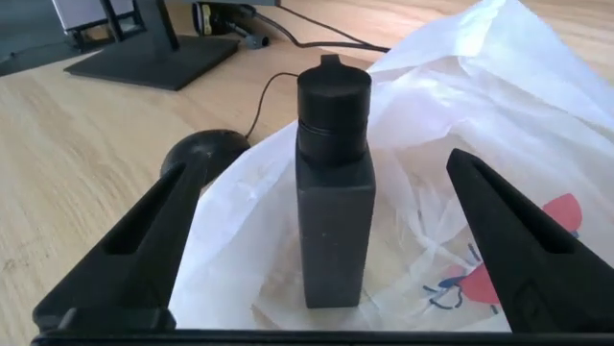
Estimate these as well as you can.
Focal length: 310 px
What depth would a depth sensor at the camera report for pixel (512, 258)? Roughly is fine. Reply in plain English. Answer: Roughly 84 millimetres from the viewpoint.
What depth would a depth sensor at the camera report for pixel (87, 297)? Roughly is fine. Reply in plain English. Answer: Roughly 63 millimetres from the viewpoint.
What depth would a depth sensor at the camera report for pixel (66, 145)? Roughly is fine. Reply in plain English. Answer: Roughly 356 millimetres from the viewpoint.
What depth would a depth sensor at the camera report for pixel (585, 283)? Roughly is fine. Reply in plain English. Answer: Roughly 68 millimetres from the viewpoint.
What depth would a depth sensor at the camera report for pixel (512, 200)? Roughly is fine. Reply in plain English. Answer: Roughly 93 millimetres from the viewpoint.
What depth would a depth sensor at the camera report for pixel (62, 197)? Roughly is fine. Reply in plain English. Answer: Roughly 289 millimetres from the viewpoint.
